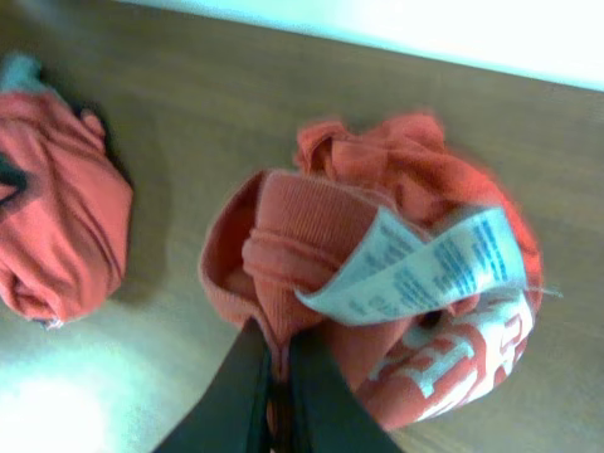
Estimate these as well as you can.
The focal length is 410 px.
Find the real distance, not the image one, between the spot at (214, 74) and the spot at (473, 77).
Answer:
roughly 13.3 inches
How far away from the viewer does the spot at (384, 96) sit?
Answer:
roughly 19.7 inches
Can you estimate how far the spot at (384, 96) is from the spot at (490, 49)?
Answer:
roughly 4.7 inches
